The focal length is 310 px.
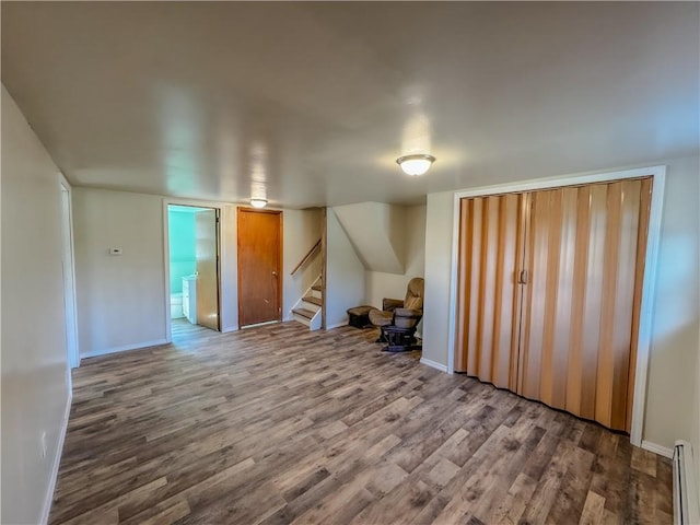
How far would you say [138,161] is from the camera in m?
2.54

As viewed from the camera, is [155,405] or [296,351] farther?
[296,351]

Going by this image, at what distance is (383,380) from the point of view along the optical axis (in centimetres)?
348

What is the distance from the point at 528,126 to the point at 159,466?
3.15 metres

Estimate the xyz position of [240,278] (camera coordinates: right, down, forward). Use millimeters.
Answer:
(-1918, 277, 5352)

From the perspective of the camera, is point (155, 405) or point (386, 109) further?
point (155, 405)

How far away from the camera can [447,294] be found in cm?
374

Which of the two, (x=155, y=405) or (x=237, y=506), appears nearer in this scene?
(x=237, y=506)

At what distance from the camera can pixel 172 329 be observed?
17.1 feet

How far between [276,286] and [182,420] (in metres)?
3.32

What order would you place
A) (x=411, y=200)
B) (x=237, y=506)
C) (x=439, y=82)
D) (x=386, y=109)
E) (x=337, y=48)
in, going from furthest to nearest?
1. (x=411, y=200)
2. (x=237, y=506)
3. (x=386, y=109)
4. (x=439, y=82)
5. (x=337, y=48)

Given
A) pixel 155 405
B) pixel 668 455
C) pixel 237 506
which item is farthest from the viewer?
pixel 155 405

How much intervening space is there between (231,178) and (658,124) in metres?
3.21

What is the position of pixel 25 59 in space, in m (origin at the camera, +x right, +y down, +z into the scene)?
(-1.18, -0.74, 1.11)

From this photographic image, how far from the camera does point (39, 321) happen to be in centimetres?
182

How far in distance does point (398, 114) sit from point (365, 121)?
0.60ft

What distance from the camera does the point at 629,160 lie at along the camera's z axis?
228cm

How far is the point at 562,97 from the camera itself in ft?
4.40

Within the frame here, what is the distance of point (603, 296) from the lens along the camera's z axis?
261cm

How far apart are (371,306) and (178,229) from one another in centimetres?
472

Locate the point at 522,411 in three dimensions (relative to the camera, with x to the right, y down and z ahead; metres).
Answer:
(1.61, 1.40, 2.87)

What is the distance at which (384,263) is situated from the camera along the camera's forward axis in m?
5.60

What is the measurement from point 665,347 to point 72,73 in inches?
154
